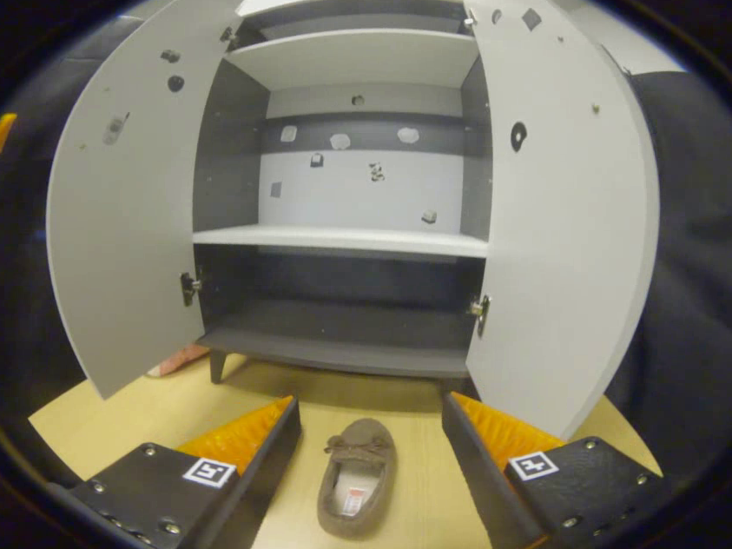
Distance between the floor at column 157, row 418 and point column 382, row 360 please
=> 0.439 metres.
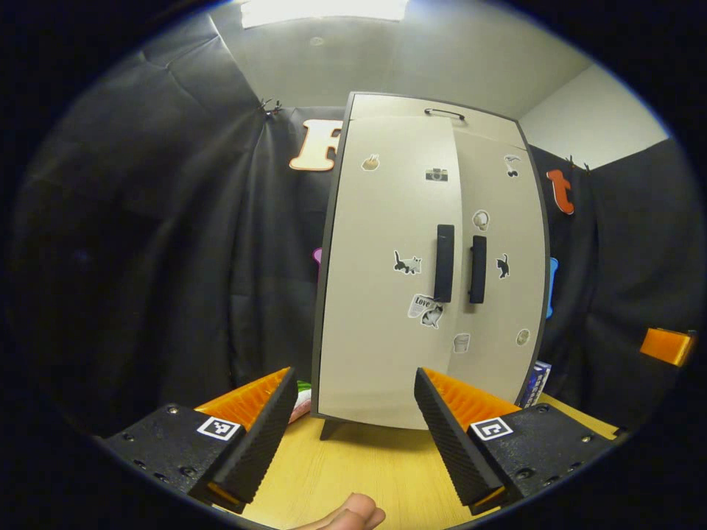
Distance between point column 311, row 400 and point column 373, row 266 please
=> 0.365 metres.
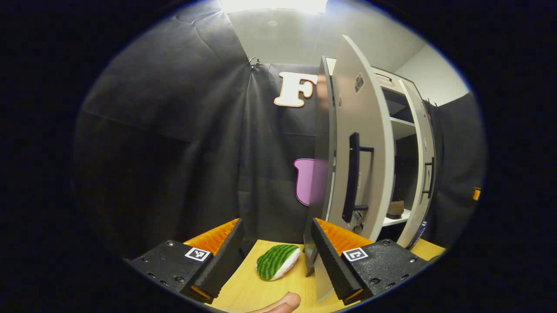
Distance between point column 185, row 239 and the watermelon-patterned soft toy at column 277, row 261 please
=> 0.358 metres.
